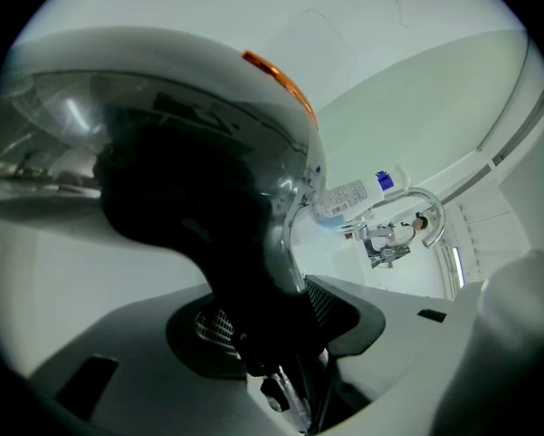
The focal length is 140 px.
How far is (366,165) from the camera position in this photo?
1.669ft

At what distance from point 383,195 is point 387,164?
0.578 meters

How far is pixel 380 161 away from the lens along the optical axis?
49.9 cm

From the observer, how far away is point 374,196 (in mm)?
177

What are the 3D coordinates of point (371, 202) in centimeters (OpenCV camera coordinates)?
(15.4, -2.3, 18.3)

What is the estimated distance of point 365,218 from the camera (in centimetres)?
22.3

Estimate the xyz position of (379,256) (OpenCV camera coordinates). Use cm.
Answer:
(153.8, 57.0, 162.6)

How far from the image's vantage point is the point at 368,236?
32.5cm

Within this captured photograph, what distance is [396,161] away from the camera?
51.2 cm

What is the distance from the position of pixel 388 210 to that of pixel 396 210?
0.096m

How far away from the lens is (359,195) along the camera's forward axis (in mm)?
183

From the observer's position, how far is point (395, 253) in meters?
1.482
